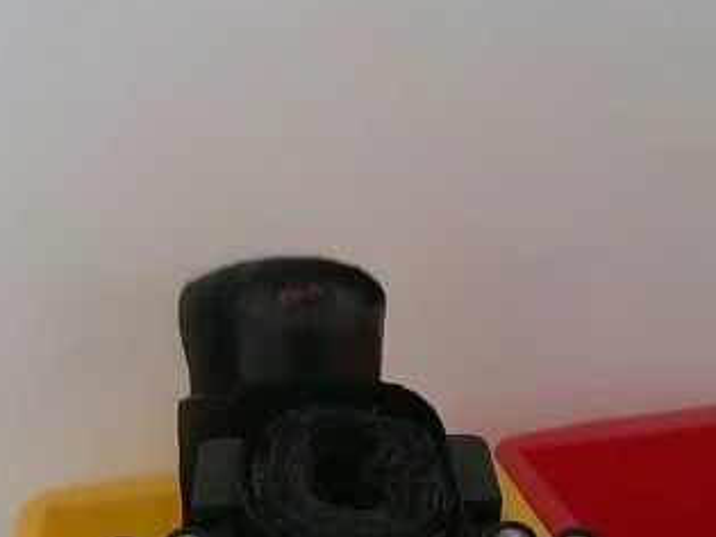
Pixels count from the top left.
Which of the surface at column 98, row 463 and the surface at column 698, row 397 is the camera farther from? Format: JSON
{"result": "surface at column 698, row 397"}
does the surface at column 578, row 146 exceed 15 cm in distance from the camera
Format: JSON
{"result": true}
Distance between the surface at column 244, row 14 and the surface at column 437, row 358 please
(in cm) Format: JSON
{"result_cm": 16.0}
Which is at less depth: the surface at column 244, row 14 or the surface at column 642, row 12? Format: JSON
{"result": "surface at column 244, row 14"}
